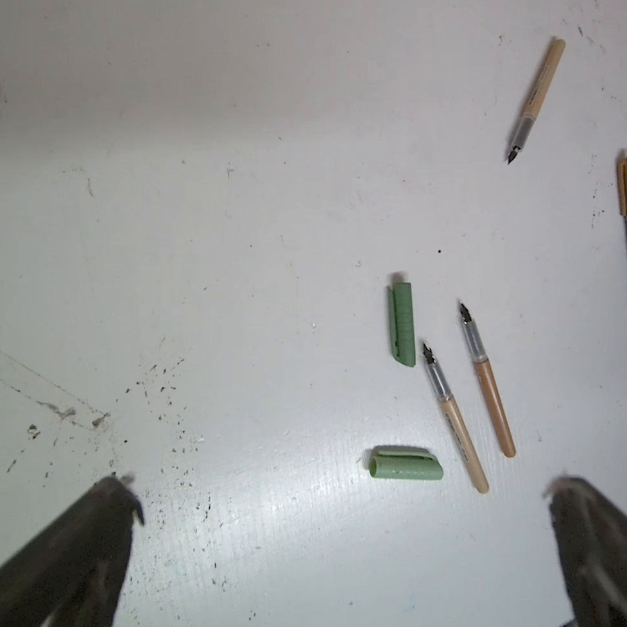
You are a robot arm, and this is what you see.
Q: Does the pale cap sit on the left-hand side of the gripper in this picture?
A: no
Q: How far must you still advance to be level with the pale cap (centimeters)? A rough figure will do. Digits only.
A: 15
